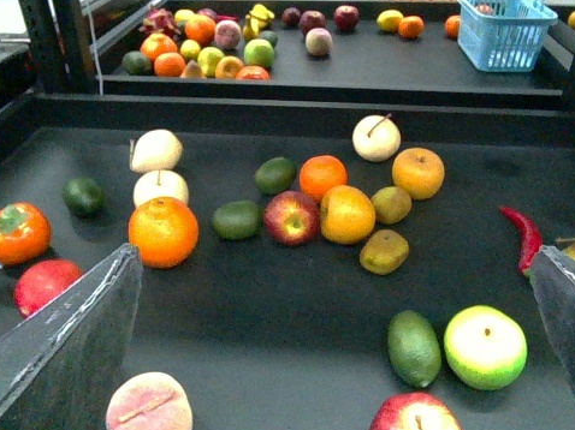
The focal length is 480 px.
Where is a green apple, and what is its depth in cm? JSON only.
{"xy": [484, 342], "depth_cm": 51.1}
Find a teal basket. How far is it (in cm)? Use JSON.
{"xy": [503, 41], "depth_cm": 141.6}
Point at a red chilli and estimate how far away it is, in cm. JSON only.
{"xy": [529, 233], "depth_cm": 72.8}
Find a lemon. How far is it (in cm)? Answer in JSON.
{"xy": [387, 21], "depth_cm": 182.7}
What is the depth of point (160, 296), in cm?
63.9
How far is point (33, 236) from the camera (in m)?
0.671
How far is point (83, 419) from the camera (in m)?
0.083
